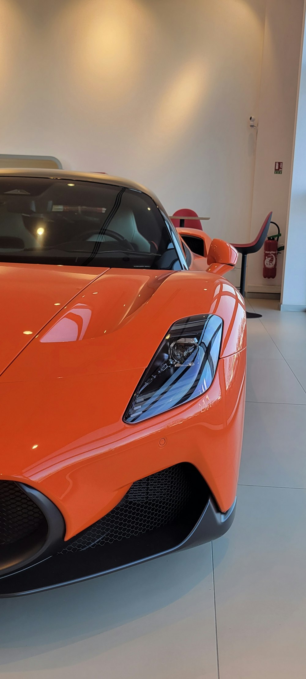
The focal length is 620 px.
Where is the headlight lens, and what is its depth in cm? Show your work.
Position in the image: (178, 368)
Edges: (132, 422), (218, 316)
Size in the image = √((218 - 132)² + (422 - 316)²) = 136 px
Physical size ≈ 42.0 cm
Distance = focal length · physical size / size in the image = 620 · 42.0 / 136 = 191.5 cm
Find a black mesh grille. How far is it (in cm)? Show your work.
Position in the image: (143, 508)
Edges: (62, 553), (199, 475)
Size in the image = √((199 - 62)² + (553 - 475)²) = 158 px
Physical size ≈ 48.9 cm
Distance = focal length · physical size / size in the image = 620 · 48.9 / 158 = 191.9 cm
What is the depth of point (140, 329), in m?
1.97
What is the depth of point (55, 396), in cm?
182.9
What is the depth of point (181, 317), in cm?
200.6
